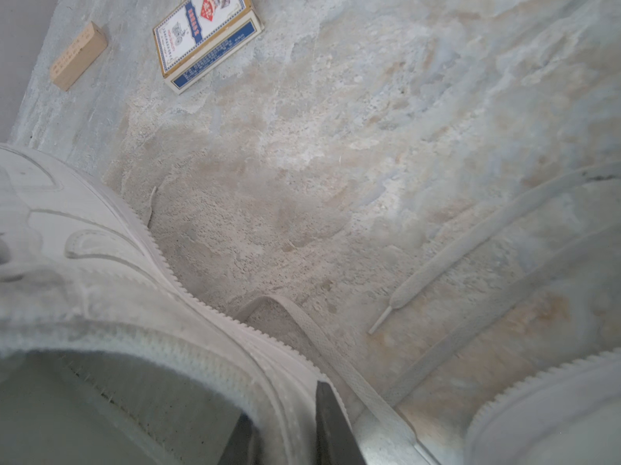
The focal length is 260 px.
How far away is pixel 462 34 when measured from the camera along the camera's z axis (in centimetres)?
16.5

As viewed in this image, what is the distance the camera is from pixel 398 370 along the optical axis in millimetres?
137

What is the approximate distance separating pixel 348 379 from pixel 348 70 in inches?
7.17

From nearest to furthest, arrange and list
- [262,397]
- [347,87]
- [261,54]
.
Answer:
[262,397] → [347,87] → [261,54]

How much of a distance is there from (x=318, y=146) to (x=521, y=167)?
0.11m

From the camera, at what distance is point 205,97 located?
8.72 inches

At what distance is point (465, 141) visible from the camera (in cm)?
15.2

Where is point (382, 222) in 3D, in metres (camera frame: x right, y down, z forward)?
(0.041, -0.005, 0.156)

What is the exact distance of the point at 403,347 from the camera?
5.49 inches

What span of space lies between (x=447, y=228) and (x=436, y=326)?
48mm

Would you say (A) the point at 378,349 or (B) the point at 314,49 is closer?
(A) the point at 378,349

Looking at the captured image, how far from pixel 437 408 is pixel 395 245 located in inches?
3.05

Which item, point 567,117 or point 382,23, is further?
point 382,23

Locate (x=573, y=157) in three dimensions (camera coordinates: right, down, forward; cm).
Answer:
(12.4, -3.3, 13.7)

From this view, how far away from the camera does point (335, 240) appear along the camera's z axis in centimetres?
16.3

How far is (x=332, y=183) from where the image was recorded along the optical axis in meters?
0.17

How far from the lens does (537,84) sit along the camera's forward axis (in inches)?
5.83

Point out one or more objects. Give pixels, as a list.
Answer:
- collar wall (283, 378)
